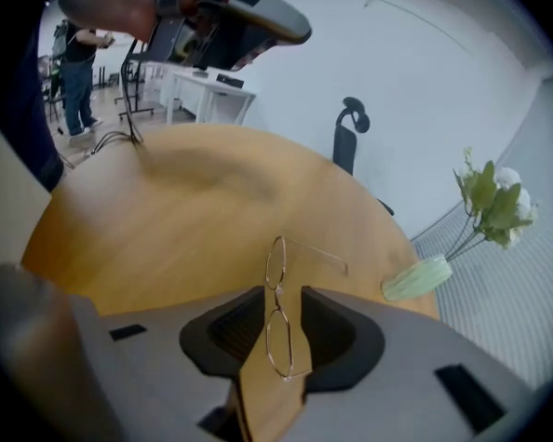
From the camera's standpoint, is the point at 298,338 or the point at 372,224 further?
the point at 372,224

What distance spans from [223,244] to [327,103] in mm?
1320

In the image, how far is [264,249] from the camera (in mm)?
174

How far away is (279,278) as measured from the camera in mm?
159

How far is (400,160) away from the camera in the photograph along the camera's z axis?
2.599 ft

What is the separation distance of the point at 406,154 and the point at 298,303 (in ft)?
4.113

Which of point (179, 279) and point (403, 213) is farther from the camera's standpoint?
point (403, 213)

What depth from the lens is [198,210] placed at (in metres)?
0.166

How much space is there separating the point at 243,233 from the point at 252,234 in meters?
0.012

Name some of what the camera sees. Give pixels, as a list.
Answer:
- bystander [75, 62]

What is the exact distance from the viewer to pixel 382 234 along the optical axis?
0.362 m

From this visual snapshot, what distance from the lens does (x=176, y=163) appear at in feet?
0.637

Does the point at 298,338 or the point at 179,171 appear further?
the point at 179,171

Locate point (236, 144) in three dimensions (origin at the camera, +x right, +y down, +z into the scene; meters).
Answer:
(-0.098, -0.183, 0.308)

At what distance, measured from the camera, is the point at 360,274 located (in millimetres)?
222

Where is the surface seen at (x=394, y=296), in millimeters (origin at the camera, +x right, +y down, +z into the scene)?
(204, 133, 184)

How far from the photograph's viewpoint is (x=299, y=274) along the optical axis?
0.570ft

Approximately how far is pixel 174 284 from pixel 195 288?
2.0 centimetres
